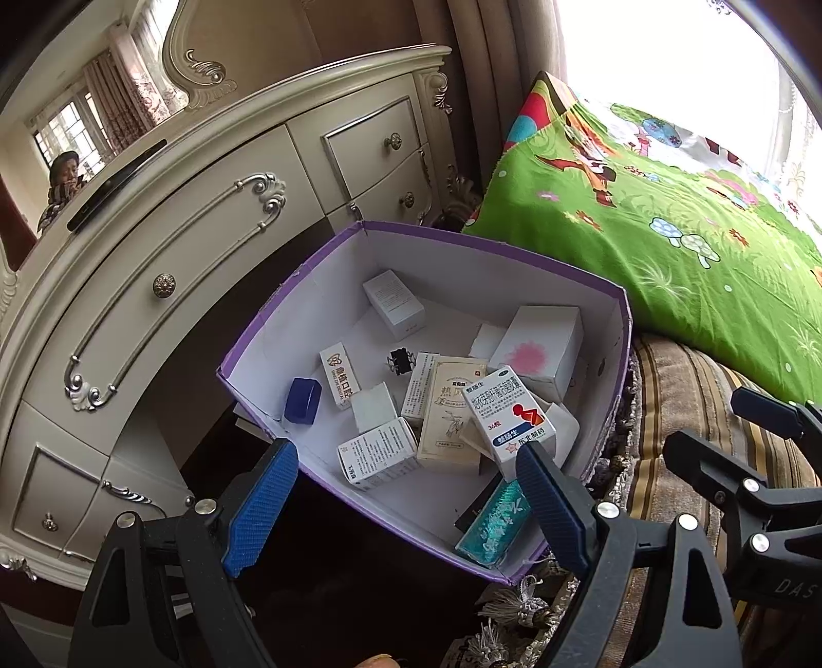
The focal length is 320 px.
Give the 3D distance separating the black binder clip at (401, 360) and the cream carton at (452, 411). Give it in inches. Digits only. 3.5
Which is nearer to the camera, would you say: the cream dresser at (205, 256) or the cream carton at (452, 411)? cream carton
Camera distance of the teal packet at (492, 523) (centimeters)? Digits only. 18.6
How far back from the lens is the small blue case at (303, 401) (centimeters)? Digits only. 33.0
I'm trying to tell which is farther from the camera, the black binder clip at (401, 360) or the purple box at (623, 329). black binder clip
